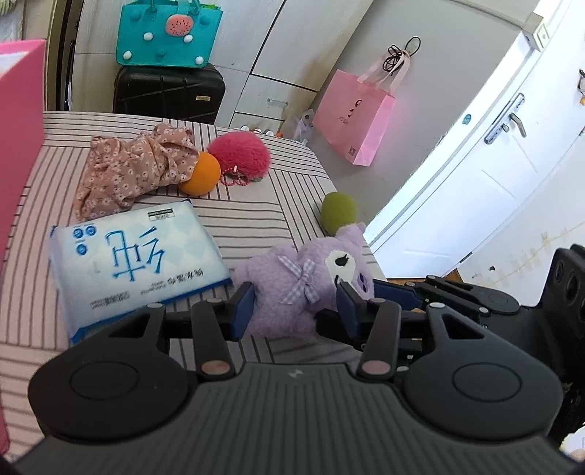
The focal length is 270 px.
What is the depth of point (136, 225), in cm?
17.6
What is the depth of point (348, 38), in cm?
96.2
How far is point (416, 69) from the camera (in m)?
0.721
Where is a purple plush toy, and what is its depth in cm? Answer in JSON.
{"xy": [293, 289], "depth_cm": 15.7}
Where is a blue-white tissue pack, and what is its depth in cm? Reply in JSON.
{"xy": [139, 263], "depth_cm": 16.1}
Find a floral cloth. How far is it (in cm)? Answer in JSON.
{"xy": [135, 168], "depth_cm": 17.4}
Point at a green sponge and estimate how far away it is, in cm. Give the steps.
Position in the image: (338, 212)
Edge pixels: (319, 220), (353, 201)
Size in pixels = √((353 − 319)² + (220 − 201)²) = 39 px
True size ≈ 4.3 cm
Depth = focal length × true size ÷ size in pixels = 270 × 4.3 ÷ 39 = 29.8 cm
